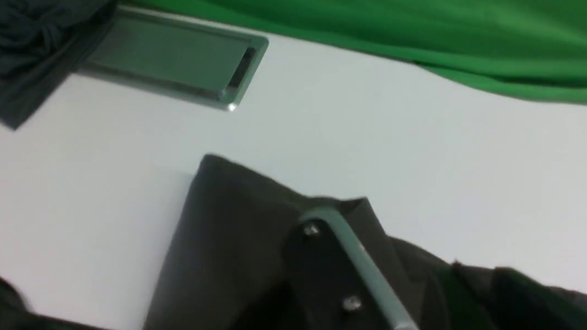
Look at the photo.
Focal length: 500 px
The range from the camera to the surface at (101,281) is 0.459 m.
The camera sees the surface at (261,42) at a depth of 0.608 m.
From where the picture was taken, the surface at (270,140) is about 0.527 m away.
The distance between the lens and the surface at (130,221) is 0.491 m.
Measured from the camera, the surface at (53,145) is 0.556 m away.
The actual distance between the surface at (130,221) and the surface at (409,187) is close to 0.273 m.
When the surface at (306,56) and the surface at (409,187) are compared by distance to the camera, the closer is the surface at (409,187).
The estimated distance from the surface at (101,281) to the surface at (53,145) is 0.185 m.
